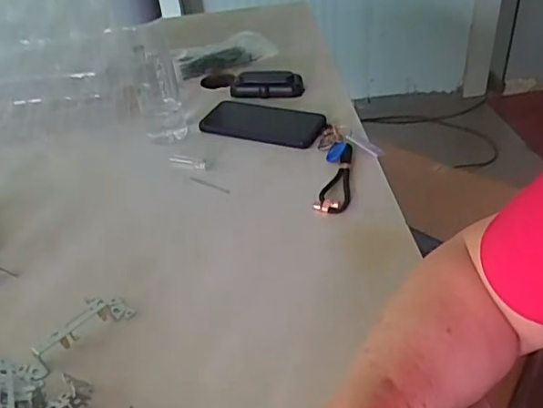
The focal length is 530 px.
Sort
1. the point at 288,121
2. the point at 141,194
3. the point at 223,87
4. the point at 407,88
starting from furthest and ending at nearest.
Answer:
the point at 407,88 → the point at 223,87 → the point at 288,121 → the point at 141,194

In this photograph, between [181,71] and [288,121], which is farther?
[181,71]

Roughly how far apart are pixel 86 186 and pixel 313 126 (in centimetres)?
31.0

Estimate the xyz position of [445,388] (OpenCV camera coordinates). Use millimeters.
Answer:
(114, 121, 349)

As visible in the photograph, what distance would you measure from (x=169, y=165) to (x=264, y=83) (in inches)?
8.81

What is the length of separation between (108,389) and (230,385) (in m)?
0.10

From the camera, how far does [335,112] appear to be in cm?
74.5

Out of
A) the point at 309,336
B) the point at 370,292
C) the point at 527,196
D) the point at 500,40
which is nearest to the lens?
the point at 527,196

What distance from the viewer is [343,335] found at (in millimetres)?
446

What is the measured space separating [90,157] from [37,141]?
100 mm

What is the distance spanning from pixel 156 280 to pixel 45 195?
24.3 cm

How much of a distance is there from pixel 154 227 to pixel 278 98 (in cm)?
31.8

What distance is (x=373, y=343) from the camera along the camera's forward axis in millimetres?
356

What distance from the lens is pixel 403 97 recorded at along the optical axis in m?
2.52

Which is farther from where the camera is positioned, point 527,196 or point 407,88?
point 407,88

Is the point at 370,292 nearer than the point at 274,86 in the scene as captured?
Yes

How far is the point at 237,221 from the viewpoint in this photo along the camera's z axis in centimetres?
58.5

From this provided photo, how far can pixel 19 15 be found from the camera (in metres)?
0.66

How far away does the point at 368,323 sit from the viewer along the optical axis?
1.480 feet

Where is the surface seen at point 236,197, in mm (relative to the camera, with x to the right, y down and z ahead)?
(-41, -8, 622)

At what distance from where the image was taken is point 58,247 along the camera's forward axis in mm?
557

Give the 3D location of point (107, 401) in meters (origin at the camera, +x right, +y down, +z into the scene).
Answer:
(-0.131, 0.158, 0.426)

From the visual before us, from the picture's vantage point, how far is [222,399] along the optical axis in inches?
16.36
